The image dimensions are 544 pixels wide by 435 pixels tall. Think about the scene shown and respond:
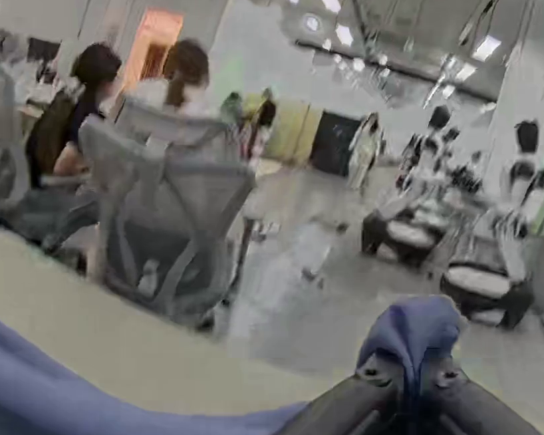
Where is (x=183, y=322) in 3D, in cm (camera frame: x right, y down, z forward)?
(-31.2, 34.4, 126.5)

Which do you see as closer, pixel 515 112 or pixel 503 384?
pixel 503 384

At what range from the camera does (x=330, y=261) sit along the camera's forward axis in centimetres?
317.0

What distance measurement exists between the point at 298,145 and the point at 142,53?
350.2 centimetres

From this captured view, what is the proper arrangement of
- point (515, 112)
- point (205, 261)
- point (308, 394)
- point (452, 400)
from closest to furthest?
point (452, 400), point (308, 394), point (205, 261), point (515, 112)

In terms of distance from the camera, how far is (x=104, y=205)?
1133mm

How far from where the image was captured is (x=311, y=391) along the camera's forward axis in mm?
862

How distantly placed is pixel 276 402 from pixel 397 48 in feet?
23.867

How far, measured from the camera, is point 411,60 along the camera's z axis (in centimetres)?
660.8

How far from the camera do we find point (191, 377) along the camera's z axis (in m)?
0.841

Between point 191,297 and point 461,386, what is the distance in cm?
122.7

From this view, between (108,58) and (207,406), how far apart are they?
1381 mm

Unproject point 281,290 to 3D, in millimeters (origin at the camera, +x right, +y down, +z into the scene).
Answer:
(49, 472, 2490)

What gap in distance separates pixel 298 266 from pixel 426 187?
1437mm

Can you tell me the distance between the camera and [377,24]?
22.008 feet

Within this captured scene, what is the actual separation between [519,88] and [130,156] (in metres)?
5.503

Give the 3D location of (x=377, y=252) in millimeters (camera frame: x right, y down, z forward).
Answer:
(979, 337, 3473)

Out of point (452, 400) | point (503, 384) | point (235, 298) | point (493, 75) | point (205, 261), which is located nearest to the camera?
point (452, 400)

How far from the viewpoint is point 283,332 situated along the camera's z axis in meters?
2.016

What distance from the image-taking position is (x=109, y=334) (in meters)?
0.907

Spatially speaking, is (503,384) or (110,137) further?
(503,384)

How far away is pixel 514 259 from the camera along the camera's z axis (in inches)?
92.87

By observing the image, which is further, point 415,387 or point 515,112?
point 515,112
